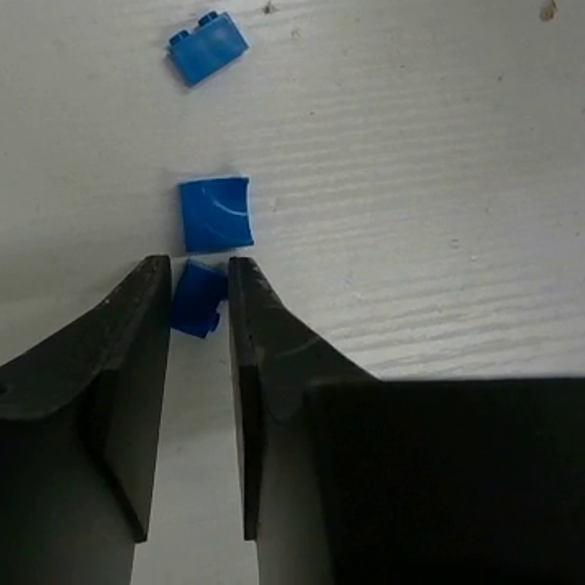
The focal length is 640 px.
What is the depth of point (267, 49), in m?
0.152
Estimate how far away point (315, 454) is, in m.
0.037
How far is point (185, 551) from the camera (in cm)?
16.1
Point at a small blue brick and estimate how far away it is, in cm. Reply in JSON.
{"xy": [202, 51], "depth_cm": 14.4}
